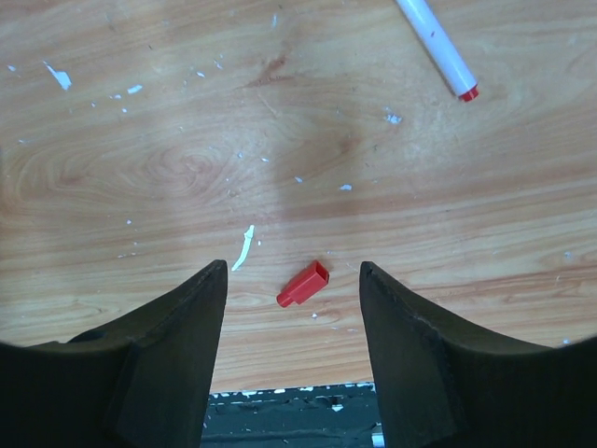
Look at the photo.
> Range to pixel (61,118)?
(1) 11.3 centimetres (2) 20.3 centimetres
(2) 20.3 centimetres
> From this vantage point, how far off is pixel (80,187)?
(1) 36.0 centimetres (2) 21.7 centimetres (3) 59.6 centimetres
(2) 21.7 centimetres
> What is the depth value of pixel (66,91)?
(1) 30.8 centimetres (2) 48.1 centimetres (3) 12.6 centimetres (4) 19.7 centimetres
(4) 19.7 centimetres
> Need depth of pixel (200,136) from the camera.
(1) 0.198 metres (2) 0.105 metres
(1) 0.198 metres
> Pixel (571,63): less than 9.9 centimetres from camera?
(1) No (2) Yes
(1) No
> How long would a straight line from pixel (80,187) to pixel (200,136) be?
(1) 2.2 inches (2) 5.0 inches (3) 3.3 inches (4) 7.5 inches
(3) 3.3 inches
